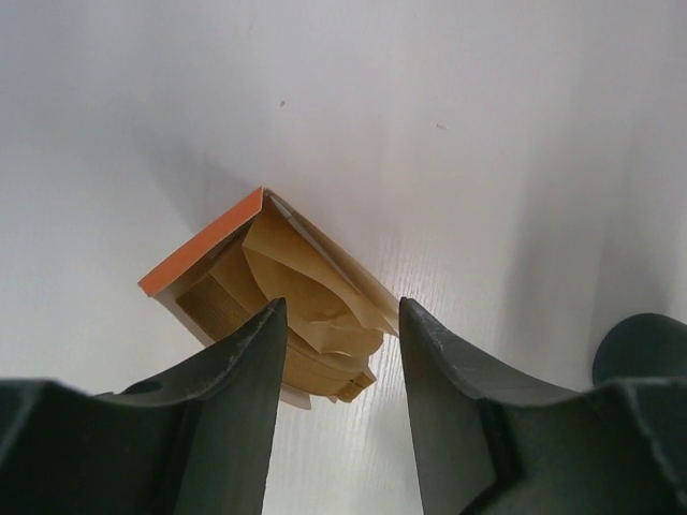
<question>What distance is pixel [610, 32] from the camera at? No need to be exact. Say it as you would aloud.</question>
<answer>Thirty centimetres</answer>
<question>Find the real distance, not the image one, between pixel [271, 235] and pixel [326, 317]. No need to be exact. Say it as you would aloud.</question>
<answer>Five centimetres</answer>
<question>Taking depth into account, what's the distance between pixel [374, 39] and pixel [450, 160]? No need to be exact. Say it as you would aloud.</question>
<answer>Nine centimetres</answer>
<question>Checking: how far is pixel [374, 39] from my camera right now? No need to be exact. Say it as you would aloud.</question>
<answer>Twenty-six centimetres</answer>
<question>how much behind pixel [326, 317] is pixel [181, 196]
No need to be exact. Say it as you would aloud.</question>
<answer>Seven centimetres</answer>
<question>Give me the depth of pixel [498, 232]. No need to be exact. Say it as you would aloud.</question>
<answer>Thirty centimetres</answer>
